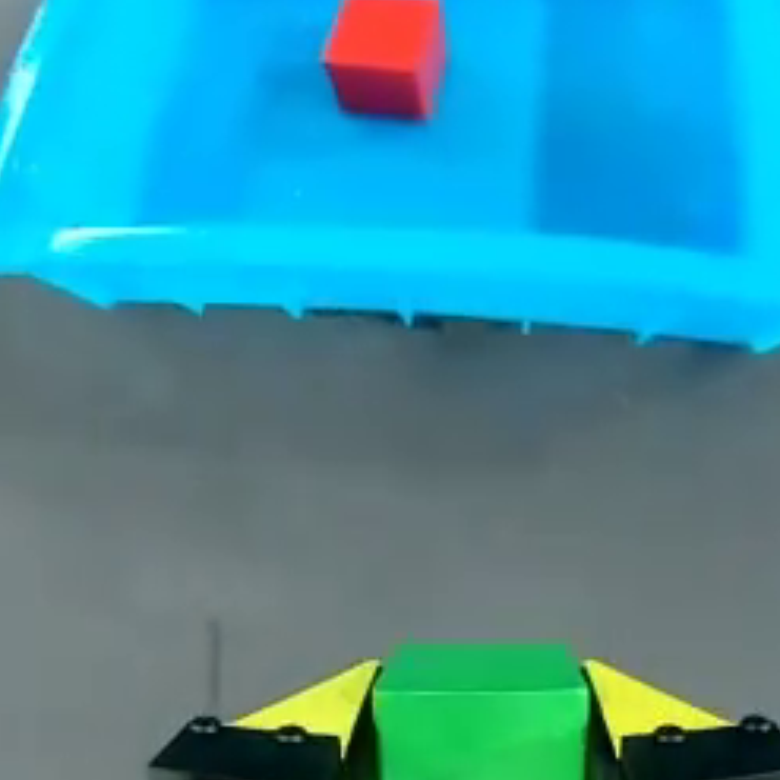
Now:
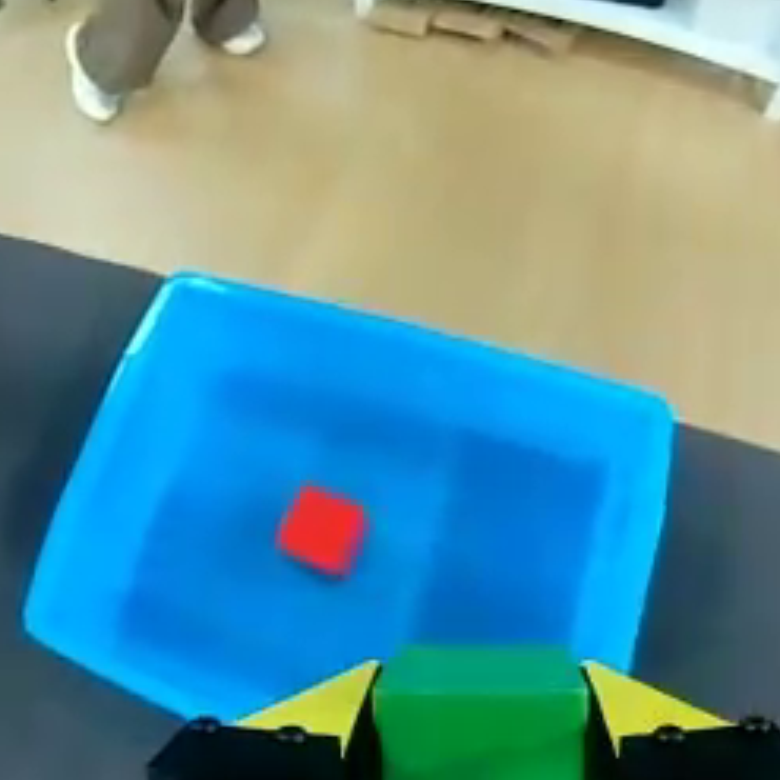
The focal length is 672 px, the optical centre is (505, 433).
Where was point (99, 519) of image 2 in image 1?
[69, 109]
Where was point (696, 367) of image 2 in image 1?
hidden
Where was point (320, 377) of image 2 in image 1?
out of view
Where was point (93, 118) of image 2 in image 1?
out of view
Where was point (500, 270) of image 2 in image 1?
hidden
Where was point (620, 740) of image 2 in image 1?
on the gripper
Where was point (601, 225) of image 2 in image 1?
out of view
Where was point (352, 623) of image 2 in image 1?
[443, 177]
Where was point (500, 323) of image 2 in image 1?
hidden
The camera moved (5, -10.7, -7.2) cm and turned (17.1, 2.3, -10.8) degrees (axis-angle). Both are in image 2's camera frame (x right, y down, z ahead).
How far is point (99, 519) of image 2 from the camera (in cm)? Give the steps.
Same point in image 1: (69, 109)
Lens distortion: too large to triangulate
Depth ≈ 24.1 cm
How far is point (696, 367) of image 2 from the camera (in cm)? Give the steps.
Same point in image 1: hidden, so can't triangulate
Depth ≈ 117.9 cm
